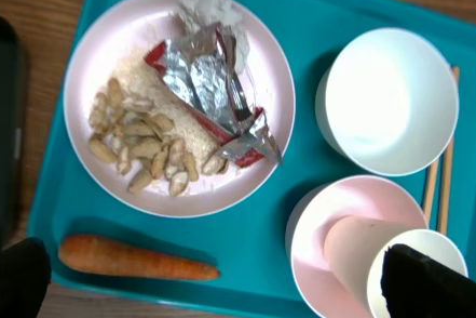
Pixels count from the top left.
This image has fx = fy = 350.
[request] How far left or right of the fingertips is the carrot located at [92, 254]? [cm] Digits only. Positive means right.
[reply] -9.4
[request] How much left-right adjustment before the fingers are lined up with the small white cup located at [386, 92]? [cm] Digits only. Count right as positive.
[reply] +15.9
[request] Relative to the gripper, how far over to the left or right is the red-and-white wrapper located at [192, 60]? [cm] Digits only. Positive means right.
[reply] -1.7
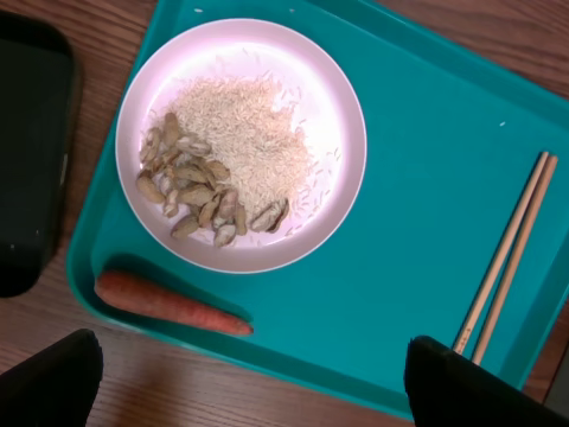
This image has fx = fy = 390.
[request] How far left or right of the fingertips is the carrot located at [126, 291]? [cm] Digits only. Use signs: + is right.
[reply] -9.5
